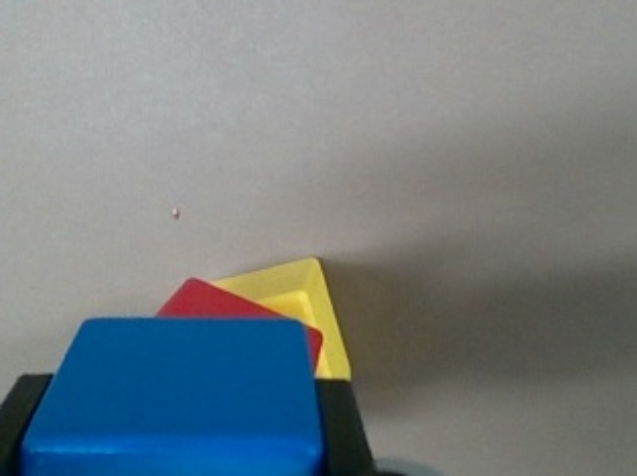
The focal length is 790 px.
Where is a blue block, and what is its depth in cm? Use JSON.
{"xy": [175, 448], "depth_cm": 13.1}
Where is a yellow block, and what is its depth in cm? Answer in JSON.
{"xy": [291, 286], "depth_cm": 28.4}
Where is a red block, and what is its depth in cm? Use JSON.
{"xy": [197, 296], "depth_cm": 25.8}
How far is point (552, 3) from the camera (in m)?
0.28
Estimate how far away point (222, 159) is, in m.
0.31
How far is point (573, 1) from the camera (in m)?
0.28
